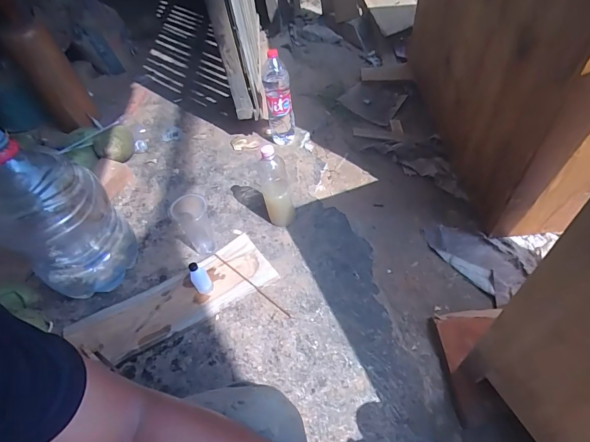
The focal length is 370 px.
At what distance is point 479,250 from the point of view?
105.5cm

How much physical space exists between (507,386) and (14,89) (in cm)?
193.4

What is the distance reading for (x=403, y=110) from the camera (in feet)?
4.87

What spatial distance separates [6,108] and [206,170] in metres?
0.97

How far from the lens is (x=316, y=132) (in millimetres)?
1320

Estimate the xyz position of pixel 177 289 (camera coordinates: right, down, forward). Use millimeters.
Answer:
(-304, 178, 953)

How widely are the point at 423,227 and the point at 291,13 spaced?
144.3 centimetres

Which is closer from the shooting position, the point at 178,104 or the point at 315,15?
the point at 178,104

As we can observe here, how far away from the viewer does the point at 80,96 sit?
141.6 cm

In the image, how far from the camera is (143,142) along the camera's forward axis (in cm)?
136.4

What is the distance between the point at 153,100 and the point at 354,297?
1.24m

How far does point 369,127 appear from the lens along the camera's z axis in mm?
1376

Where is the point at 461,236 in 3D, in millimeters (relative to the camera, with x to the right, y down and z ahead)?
(490, 44, 1084)

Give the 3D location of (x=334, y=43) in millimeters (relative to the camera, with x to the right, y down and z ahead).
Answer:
(195, -875, 1816)

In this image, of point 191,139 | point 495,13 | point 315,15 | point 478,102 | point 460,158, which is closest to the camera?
point 495,13

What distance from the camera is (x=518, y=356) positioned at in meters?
0.63

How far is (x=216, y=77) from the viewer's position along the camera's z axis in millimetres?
1645

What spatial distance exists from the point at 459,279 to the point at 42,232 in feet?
3.32

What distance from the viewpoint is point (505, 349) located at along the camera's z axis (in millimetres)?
653

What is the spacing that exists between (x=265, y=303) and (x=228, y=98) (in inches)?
36.98

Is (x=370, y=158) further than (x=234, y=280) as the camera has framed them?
Yes

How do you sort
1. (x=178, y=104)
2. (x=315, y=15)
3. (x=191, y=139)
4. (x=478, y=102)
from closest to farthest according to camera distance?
(x=478, y=102)
(x=191, y=139)
(x=178, y=104)
(x=315, y=15)
